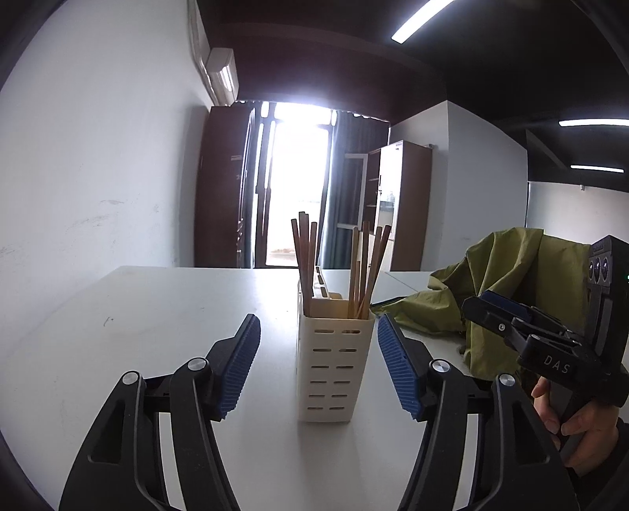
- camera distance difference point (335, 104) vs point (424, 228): 38 cm.
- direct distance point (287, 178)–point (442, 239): 226 cm.
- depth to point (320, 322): 24 cm.
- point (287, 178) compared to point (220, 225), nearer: Point (220, 225).
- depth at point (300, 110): 311 cm.
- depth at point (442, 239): 224 cm.
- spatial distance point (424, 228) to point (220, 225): 214 cm.
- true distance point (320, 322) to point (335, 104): 343 cm.
